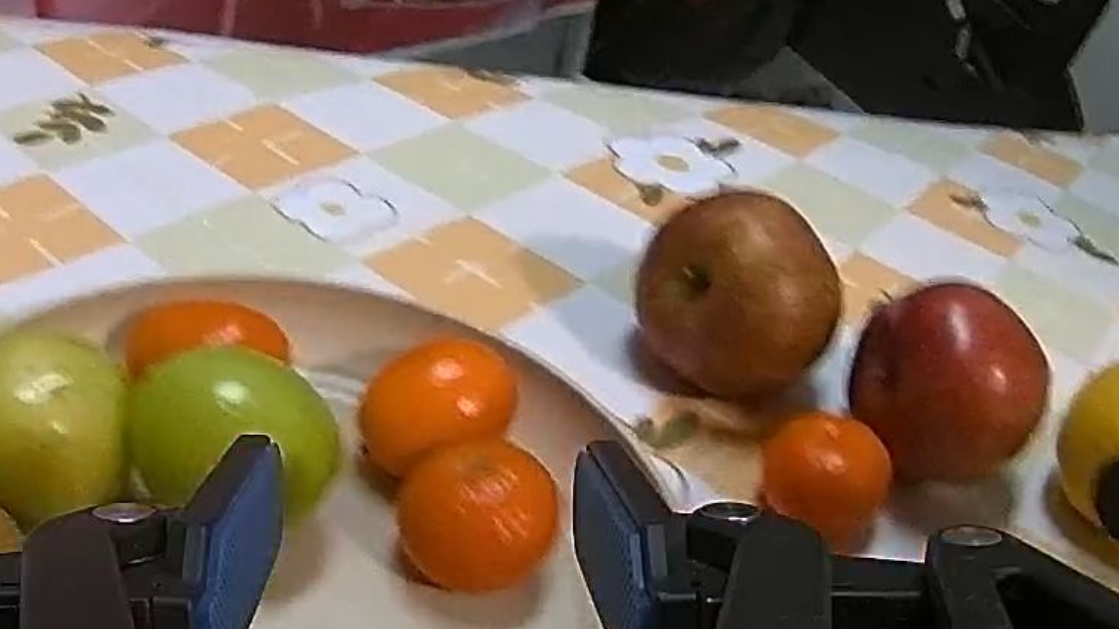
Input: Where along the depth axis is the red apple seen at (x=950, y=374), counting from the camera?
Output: 27.9 cm
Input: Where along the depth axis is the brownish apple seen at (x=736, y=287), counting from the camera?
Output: 31.1 cm
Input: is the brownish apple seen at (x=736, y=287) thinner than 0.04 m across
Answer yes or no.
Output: No
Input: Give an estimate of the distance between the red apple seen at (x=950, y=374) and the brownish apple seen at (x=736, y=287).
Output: 6.8 cm
